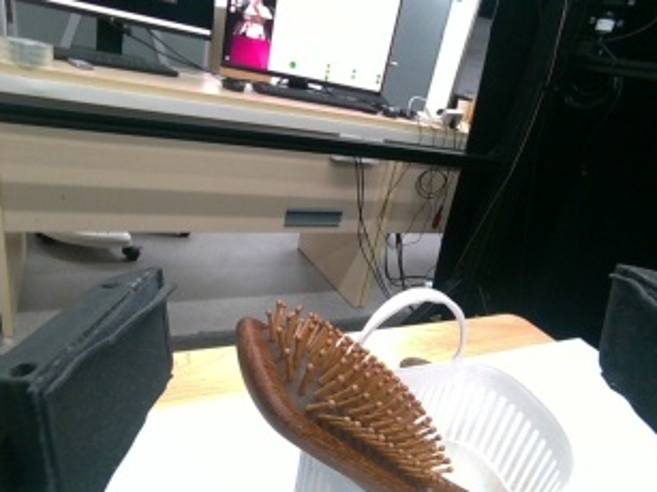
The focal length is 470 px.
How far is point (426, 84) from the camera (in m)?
4.964
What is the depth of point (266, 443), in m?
0.352
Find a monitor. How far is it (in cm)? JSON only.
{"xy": [304, 41], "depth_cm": 161.8}
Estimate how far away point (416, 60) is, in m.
4.795
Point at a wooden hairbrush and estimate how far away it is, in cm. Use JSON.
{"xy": [332, 398], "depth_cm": 18.4}
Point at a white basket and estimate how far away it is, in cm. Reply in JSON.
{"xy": [508, 446], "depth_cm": 31.6}
